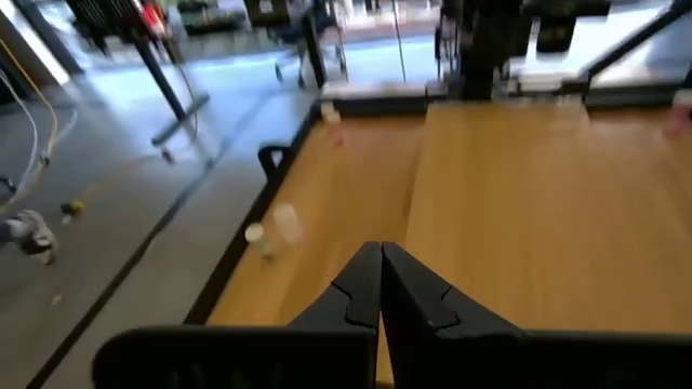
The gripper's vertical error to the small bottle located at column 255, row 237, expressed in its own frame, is 6.7 inches down.
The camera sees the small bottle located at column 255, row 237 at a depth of 19.8 inches.
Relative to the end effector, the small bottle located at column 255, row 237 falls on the left.
